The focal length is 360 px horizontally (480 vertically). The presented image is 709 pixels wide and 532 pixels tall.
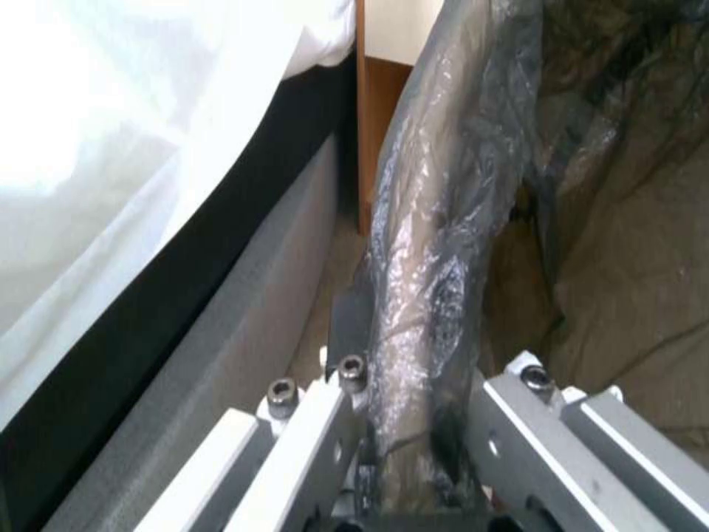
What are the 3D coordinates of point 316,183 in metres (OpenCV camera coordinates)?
(-0.056, -0.101, 0.568)

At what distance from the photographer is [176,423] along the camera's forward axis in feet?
1.190

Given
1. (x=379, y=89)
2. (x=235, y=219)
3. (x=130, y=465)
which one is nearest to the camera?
(x=130, y=465)

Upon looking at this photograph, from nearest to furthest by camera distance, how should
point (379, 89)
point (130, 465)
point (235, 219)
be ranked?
point (130, 465) → point (235, 219) → point (379, 89)

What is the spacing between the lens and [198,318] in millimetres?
424

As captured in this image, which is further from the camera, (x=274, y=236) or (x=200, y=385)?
(x=274, y=236)

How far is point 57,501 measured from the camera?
0.325m

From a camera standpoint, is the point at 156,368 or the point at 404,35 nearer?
the point at 156,368

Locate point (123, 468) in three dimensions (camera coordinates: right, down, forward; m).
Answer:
(-0.217, 0.142, 0.341)

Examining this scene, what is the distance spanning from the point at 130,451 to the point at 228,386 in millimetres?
104

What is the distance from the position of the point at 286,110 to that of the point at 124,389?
0.958ft

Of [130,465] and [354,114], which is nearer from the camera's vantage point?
[130,465]

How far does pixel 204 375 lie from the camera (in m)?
0.388

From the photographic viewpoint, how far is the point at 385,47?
1.697ft

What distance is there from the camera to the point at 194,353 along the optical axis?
399 mm

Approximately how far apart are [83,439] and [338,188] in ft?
1.574

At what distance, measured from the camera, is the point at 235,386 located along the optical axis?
0.430 meters

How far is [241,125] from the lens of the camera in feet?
0.775

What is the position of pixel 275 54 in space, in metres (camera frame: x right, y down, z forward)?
(-0.051, -0.106, 0.238)

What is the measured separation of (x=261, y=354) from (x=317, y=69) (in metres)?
0.294

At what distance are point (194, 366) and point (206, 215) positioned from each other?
124mm

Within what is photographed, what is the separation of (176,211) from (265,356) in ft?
0.897

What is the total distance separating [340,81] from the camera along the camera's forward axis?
55.7 cm
